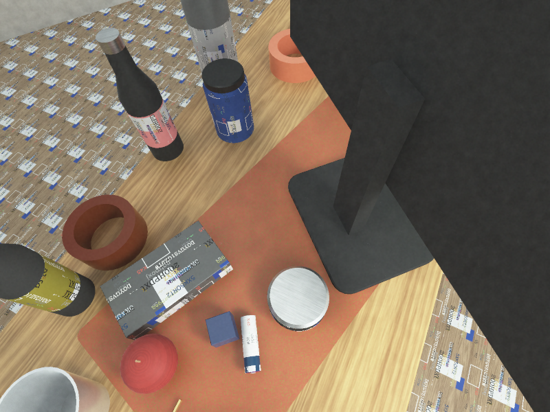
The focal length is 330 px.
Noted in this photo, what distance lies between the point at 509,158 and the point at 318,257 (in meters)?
0.32

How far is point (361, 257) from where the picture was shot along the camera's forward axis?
48.9 cm

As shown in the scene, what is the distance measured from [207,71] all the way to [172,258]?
29.5 centimetres

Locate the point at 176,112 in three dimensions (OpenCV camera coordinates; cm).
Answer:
(-52.8, -50.3, 174.1)

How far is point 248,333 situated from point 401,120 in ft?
1.06

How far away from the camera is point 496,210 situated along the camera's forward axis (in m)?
0.24

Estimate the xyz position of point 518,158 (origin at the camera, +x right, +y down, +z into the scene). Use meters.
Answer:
(0.157, -0.030, 0.210)

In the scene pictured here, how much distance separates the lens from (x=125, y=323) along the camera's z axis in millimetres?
435

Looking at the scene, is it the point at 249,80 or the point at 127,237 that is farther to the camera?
the point at 249,80

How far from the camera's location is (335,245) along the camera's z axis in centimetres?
50.0

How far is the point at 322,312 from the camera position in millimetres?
431

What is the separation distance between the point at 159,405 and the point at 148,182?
350 mm

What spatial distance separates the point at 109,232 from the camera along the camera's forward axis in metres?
0.54

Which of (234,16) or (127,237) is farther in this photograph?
(234,16)

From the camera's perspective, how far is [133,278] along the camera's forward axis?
0.46 metres

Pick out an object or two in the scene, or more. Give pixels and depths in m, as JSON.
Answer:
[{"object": "jar", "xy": [228, 99], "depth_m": 0.517}, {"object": "can", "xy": [298, 298], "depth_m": 0.440}, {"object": "battery", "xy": [250, 344], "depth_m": 0.429}]

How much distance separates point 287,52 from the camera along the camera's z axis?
0.72m

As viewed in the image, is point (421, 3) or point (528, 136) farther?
point (421, 3)
